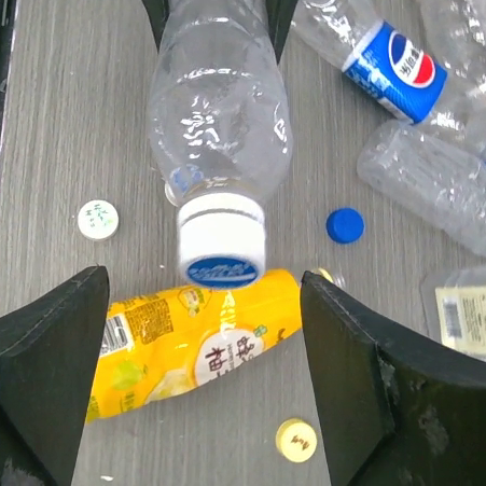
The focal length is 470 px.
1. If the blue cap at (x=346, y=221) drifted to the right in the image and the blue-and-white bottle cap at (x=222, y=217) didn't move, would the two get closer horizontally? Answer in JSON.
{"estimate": "no"}
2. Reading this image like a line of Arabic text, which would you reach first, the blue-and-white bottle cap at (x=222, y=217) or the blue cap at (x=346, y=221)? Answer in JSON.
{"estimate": "the blue cap"}
